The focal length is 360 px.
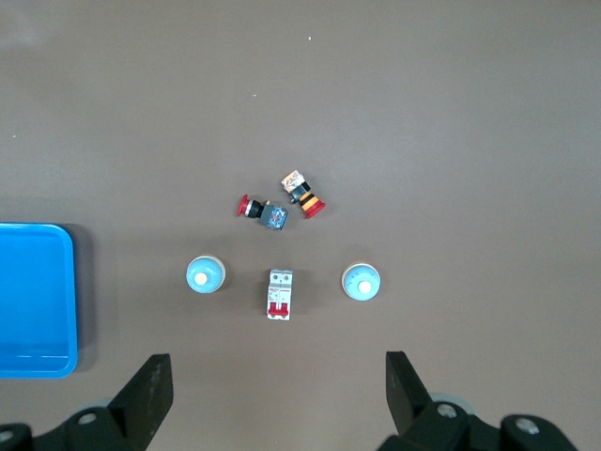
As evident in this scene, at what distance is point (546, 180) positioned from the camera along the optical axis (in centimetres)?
61.1

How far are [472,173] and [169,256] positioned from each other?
1.754ft

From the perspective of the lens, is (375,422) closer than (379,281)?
No

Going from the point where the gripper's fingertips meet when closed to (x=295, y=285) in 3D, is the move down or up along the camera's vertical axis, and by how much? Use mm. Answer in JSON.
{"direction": "down", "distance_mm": 41}

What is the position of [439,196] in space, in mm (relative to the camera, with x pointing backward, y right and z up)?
(-614, 231, 51)

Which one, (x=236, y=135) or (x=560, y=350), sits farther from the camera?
(x=560, y=350)

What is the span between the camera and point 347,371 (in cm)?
64.6

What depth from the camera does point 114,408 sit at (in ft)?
0.374

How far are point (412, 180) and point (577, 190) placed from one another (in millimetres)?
284

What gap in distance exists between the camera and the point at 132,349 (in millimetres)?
640

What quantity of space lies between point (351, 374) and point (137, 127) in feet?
1.845

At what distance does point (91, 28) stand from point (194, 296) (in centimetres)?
47.0

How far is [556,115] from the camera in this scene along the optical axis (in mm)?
600

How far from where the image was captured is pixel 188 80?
0.592m

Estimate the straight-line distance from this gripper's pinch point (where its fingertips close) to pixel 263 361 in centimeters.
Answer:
51.5

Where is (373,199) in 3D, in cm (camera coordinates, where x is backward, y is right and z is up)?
(-61.4, 11.9, 4.6)

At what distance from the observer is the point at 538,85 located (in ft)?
1.952

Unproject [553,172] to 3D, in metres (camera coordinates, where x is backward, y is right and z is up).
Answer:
(-0.610, 0.425, 0.092)

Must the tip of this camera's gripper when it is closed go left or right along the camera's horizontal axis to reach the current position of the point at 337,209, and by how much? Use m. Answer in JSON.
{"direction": "right", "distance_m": 0.070}

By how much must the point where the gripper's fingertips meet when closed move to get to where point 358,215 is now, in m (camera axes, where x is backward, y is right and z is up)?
(-0.453, 0.105, 0.079)

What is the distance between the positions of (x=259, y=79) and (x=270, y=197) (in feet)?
0.636

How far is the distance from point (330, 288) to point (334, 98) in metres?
0.321

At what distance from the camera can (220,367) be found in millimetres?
644

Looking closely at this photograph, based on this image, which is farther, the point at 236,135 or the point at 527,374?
the point at 527,374

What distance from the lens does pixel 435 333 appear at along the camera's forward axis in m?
0.639
